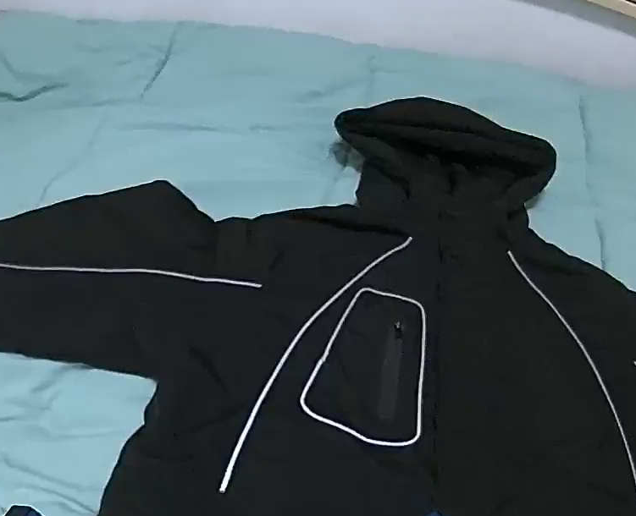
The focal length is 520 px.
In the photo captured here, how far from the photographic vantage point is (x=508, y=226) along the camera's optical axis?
0.628 metres

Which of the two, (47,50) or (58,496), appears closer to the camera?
(58,496)

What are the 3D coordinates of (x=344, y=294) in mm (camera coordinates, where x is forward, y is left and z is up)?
(533, -27, -37)

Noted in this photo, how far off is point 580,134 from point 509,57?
237mm

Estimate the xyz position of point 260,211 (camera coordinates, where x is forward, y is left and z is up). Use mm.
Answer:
(641, 69, 57)

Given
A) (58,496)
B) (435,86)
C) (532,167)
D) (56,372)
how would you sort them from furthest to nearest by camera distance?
(435,86) → (532,167) → (56,372) → (58,496)

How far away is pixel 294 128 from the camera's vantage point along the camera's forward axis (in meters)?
0.780

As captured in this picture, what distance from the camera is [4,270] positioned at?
1.668ft

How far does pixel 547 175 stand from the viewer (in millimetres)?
653

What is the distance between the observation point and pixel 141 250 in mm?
529

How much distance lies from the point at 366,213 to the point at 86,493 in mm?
430

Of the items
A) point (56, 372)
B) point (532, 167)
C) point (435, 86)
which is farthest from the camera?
point (435, 86)

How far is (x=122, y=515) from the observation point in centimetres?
33.7

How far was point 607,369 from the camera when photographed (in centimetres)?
48.8

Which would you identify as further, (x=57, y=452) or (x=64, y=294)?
(x=64, y=294)

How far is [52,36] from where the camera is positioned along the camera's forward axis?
2.885 ft

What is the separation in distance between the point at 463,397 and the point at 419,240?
0.205 metres

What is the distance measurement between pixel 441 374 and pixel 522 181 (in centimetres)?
33.2

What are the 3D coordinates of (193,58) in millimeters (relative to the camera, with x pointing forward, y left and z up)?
(878, 208, 367)

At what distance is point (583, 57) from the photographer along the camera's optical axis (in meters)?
0.911

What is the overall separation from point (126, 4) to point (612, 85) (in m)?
0.984

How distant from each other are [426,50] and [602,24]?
375 millimetres
